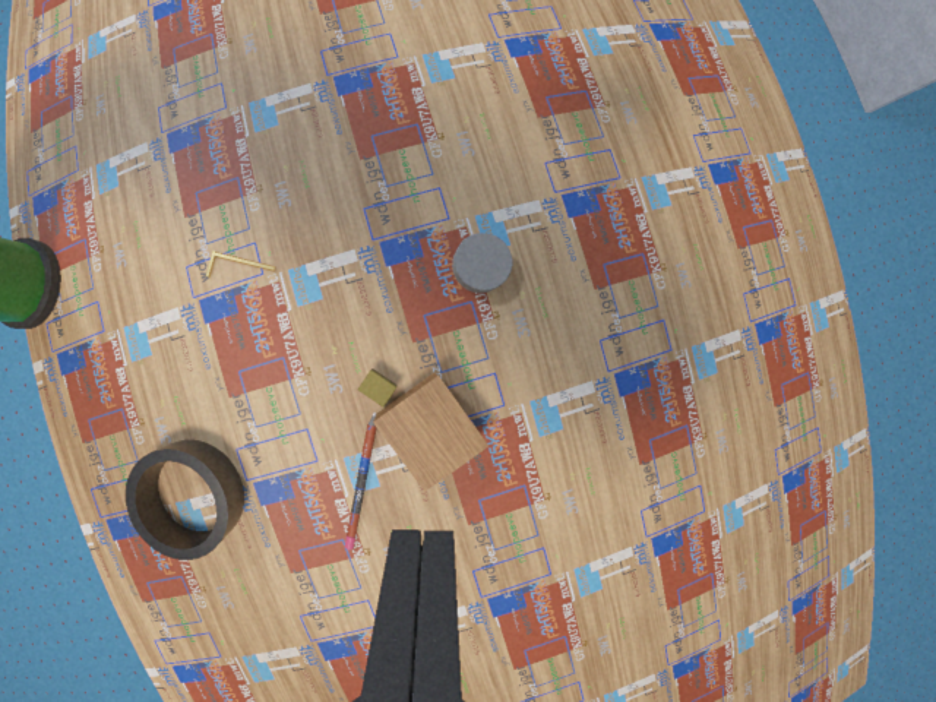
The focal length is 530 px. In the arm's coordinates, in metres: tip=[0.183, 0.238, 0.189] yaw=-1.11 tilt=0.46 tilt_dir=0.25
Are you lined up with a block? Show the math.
Block: pixel (429, 432)
Where the gripper would land: (411, 423)
Offset right in the picture ≈ 0.013 m
Offset up in the picture ≈ -0.007 m
Picture right, in the arm's axes = (cos(yaw), sin(yaw)) = (cos(-1.11), sin(-1.11)) = (0.445, -0.896)
Picture up, in the arm's axes = (-sin(yaw), cos(yaw)) = (0.896, 0.445)
Move = offset right × picture right + offset up × picture up = 0.013 × (0.445, -0.896) + (-0.007) × (0.896, 0.445) = (0.000, -0.015) m
New position = tip + move = (0.183, 0.238) + (0.000, -0.015) = (0.183, 0.223) m
Distance to move = √(0.000² + (-0.015)²) = 0.015 m
Lined up (within 0.02 m)? 0.015 < 0.02, so yes
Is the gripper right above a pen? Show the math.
Pen: pixel (360, 484)
Where the gripper would land: (411, 423)
Offset right in the picture ≈ -0.044 m
Offset up in the picture ≈ -0.059 m
Picture right, in the arm's axes = (cos(yaw), sin(yaw)) = (cos(-1.11), sin(-1.11)) = (0.445, -0.896)
Picture up, in the arm's axes = (-sin(yaw), cos(yaw)) = (0.896, 0.445)
Move = offset right × picture right + offset up × picture up = -0.044 × (0.445, -0.896) + (-0.059) × (0.896, 0.445) = (-0.072, 0.013) m
New position = tip + move = (0.183, 0.238) + (-0.072, 0.013) = (0.111, 0.251) m
Distance to move = √((-0.072)² + 0.013²) = 0.073 m
Lined up (within 0.02 m)? 0.073 ≥ 0.02, so no
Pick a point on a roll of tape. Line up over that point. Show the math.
Roll of tape: pixel (155, 512)
Where the gripper would land: (411, 423)
Offset right in the picture ≈ -0.231 m
Offset up in the picture ≈ -0.087 m
Picture right, in the arm's axes = (cos(yaw), sin(yaw)) = (cos(-1.11), sin(-1.11)) = (0.445, -0.896)
Picture up, in the arm's axes = (-sin(yaw), cos(yaw)) = (0.896, 0.445)
Move = offset right × picture right + offset up × picture up = -0.231 × (0.445, -0.896) + (-0.087) × (0.896, 0.445) = (-0.181, 0.168) m
New position = tip + move = (0.183, 0.238) + (-0.181, 0.168) = (0.002, 0.406) m
Distance to move = √((-0.181)² + 0.168²) = 0.247 m
Lined up already (within 0.02 m)? 0.247 ≥ 0.02, so no
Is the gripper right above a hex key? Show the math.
Hex key: pixel (237, 261)
Where the gripper would land: (411, 423)
Offset right in the picture ≈ -0.149 m
Offset up in the picture ≈ 0.133 m
Picture right, in the arm's axes = (cos(yaw), sin(yaw)) = (cos(-1.11), sin(-1.11)) = (0.445, -0.896)
Picture up, in the arm's axes = (-sin(yaw), cos(yaw)) = (0.896, 0.445)
Move = offset right × picture right + offset up × picture up = -0.149 × (0.445, -0.896) + 0.133 × (0.896, 0.445) = (0.053, 0.193) m
New position = tip + move = (0.183, 0.238) + (0.053, 0.193) = (0.236, 0.431) m
Distance to move = √(0.053² + 0.193²) = 0.200 m
Lined up (within 0.02 m)? 0.200 ≥ 0.02, so no
